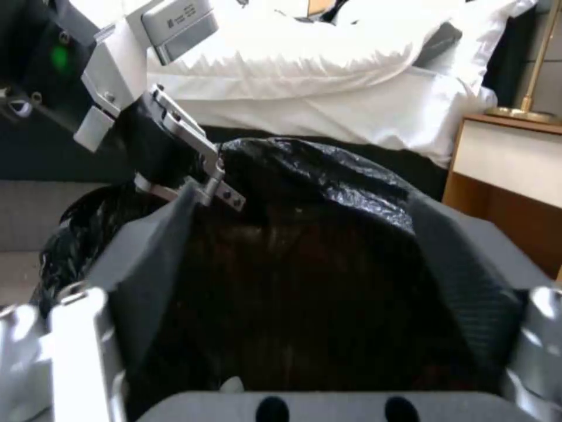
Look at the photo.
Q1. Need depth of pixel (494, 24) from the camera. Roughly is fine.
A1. Looks like 104 cm.

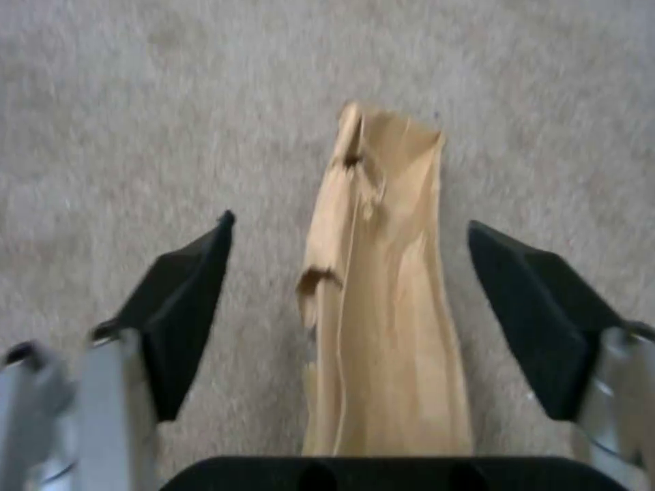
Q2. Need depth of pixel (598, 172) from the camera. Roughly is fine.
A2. Looks like 25 cm.

